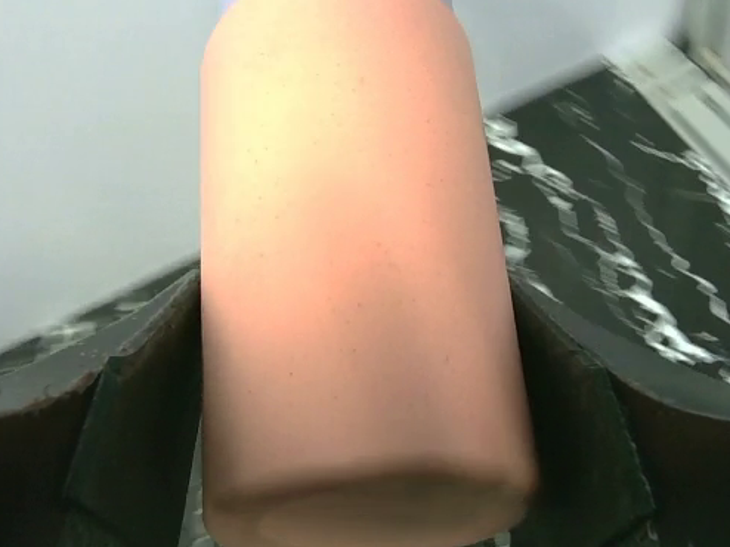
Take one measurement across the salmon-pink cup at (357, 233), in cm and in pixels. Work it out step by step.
True size ≈ 6.3 cm
Opposite edges: (201, 235), (498, 233)
Size in pixels = √((498 - 201)² + (235 - 233)²) = 297 px
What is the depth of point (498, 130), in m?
0.534
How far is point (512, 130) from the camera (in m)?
0.529
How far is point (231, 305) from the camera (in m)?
0.107
